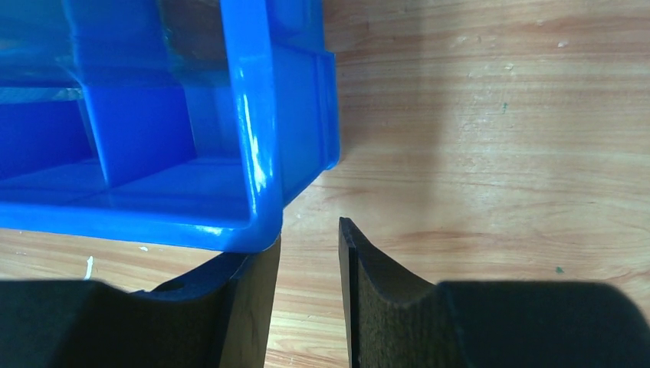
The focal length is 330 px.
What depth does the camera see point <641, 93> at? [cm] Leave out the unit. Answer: 12.5
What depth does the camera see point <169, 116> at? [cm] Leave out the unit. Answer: 16.7
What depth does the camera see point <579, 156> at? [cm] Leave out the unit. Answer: 13.7
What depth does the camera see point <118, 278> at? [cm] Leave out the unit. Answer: 25.5
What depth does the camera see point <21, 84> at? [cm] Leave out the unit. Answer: 13.7
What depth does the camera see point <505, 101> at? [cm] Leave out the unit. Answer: 14.0
